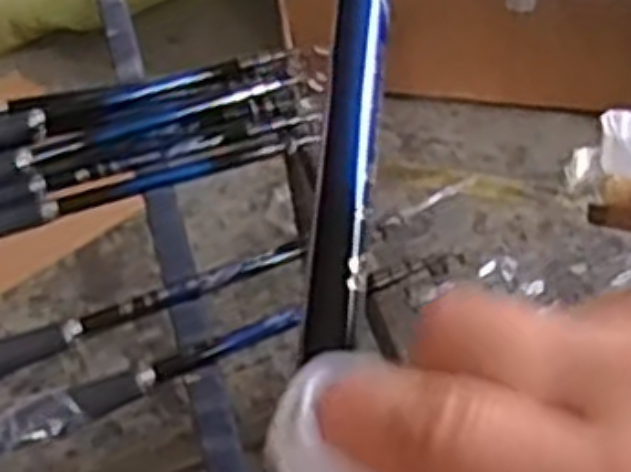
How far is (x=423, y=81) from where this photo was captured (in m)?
1.627

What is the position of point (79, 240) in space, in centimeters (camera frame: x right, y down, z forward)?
(-32.0, 0.4, 155.2)

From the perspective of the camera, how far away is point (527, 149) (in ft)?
5.122

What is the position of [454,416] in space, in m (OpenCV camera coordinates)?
(0.027, 0.034, 0.215)

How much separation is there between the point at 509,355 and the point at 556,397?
0.044 ft

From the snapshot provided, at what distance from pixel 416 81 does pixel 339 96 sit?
137.4 cm

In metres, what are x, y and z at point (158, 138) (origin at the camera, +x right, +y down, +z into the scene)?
(-0.124, -0.078, 0.890)

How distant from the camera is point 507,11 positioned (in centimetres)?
148.1

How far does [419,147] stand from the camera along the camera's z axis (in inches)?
64.05

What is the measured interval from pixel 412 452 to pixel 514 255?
124.4cm

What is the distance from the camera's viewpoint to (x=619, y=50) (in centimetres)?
143.9

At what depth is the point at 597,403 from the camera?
0.703 ft

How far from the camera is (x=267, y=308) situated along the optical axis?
55.97 inches

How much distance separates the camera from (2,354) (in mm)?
754

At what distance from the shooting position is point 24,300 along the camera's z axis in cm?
147.1
